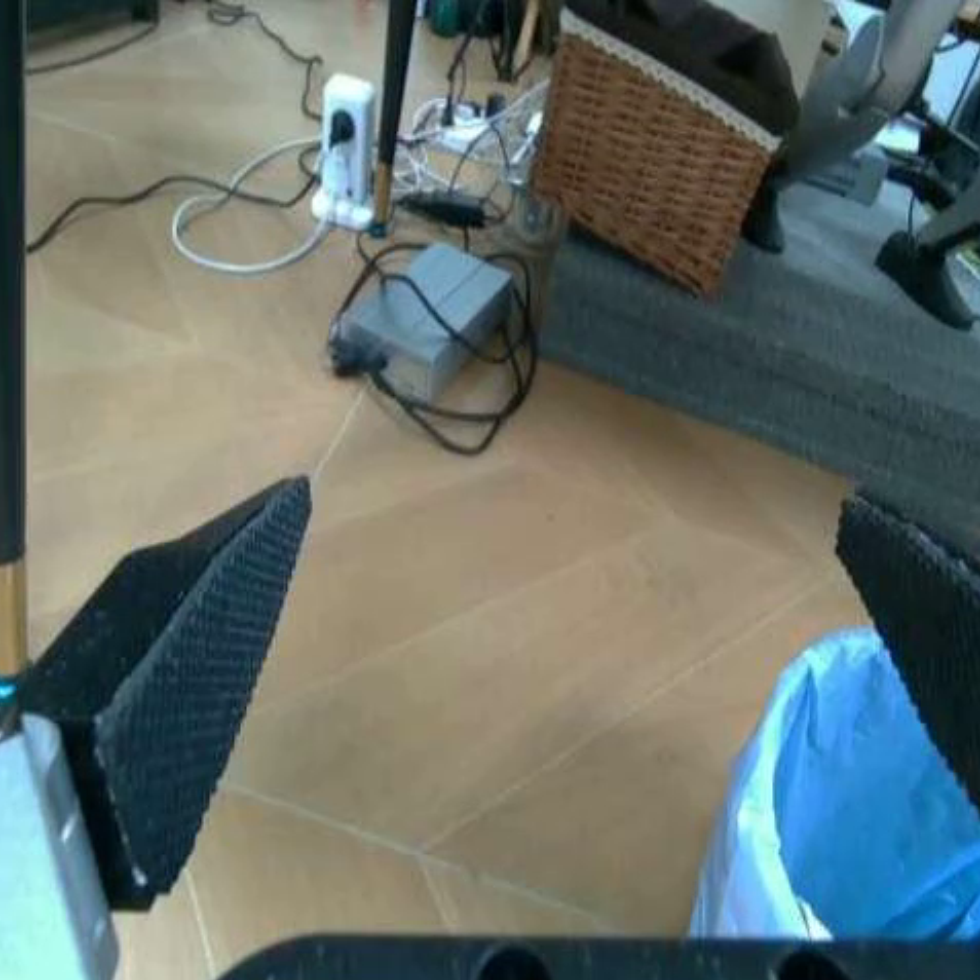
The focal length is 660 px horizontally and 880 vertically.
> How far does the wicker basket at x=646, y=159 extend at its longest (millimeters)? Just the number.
269
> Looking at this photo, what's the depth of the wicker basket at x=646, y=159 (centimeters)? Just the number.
84.2
